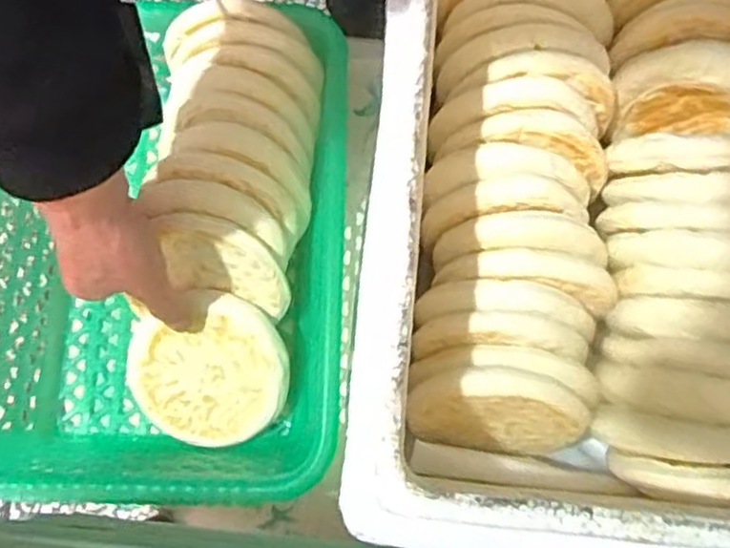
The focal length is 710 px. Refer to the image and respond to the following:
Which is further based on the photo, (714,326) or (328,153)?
(328,153)

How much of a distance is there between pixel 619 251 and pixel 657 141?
0.245ft

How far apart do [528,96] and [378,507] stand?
288 millimetres

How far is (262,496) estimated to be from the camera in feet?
1.476

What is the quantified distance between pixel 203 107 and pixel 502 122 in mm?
217

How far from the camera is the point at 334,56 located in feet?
1.741

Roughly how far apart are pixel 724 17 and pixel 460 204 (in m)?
0.222

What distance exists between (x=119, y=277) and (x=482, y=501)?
251 millimetres

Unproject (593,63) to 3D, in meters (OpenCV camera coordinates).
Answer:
(0.154, -0.142, 0.477)

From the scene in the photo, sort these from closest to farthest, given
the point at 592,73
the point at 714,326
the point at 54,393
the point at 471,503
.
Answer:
1. the point at 471,503
2. the point at 714,326
3. the point at 592,73
4. the point at 54,393

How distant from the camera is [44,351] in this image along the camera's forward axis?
1.815ft

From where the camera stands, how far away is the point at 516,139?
0.456 metres

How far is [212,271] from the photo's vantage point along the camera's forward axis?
0.512 meters

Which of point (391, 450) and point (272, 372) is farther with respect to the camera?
point (272, 372)

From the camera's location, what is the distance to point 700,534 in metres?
0.311

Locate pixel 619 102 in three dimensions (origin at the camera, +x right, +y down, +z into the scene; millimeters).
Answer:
(182, -123, 506)

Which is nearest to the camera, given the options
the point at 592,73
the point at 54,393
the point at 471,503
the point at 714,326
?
the point at 471,503

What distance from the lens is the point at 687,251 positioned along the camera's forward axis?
44.0 centimetres

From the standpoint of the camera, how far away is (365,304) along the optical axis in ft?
1.135

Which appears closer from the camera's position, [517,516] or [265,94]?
[517,516]

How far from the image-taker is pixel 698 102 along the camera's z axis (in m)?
0.508

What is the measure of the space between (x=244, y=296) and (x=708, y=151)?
33.1cm

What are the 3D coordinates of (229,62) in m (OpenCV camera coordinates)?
(-0.098, -0.153, 0.513)
